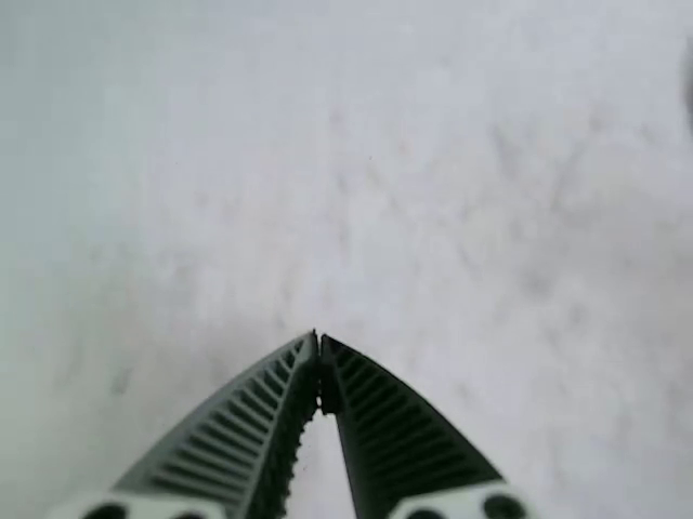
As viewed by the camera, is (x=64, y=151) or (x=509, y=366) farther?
(x=64, y=151)

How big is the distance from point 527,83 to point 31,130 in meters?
0.201

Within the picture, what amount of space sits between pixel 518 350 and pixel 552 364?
1.1 cm

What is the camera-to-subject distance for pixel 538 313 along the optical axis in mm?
155

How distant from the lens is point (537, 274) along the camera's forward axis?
0.519 ft

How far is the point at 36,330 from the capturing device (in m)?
0.183

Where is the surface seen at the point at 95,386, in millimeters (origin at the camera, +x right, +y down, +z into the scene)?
(-84, 46, 173)

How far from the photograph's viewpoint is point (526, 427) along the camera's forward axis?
14.8cm

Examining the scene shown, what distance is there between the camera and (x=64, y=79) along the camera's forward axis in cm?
21.7

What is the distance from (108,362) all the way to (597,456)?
160 millimetres

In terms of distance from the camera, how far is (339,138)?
0.182 metres

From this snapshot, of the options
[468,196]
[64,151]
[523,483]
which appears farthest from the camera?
[64,151]

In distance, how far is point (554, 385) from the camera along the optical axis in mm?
149

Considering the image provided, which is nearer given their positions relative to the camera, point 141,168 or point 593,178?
point 593,178

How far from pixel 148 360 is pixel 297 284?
58mm

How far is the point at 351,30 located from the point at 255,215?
8.0 centimetres

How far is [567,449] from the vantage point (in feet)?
0.473

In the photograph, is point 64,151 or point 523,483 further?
point 64,151

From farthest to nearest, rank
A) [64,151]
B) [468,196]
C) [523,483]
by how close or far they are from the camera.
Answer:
[64,151] > [468,196] > [523,483]

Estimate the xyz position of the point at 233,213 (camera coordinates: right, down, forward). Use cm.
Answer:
(-3.8, -1.5, 18.3)

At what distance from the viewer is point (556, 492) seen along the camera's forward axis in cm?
14.2

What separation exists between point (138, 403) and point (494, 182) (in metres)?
0.143

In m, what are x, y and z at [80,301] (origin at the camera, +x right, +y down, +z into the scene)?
(-0.095, 0.018, 0.184)
